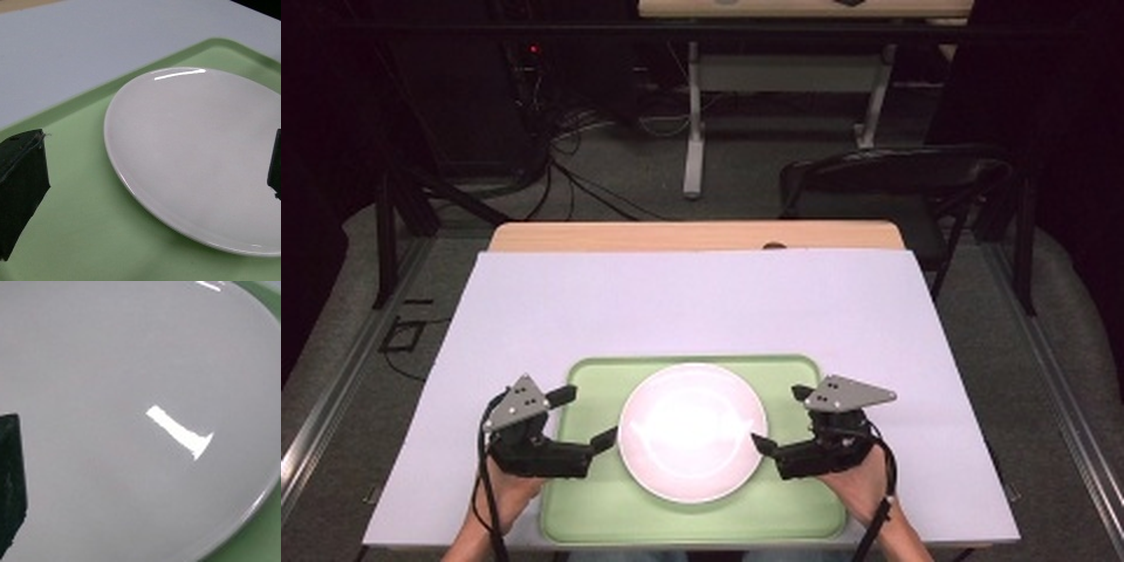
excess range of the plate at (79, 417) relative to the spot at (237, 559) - 5.5 centimetres.
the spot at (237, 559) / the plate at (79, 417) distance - 9.8 centimetres.
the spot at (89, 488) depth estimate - 18.5 centimetres.
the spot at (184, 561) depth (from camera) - 14.8 centimetres.
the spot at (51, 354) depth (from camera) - 24.1 centimetres.
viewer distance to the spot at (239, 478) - 17.2 centimetres.
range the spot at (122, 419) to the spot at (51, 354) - 6.3 centimetres.
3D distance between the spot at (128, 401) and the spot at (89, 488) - 5.0 centimetres.
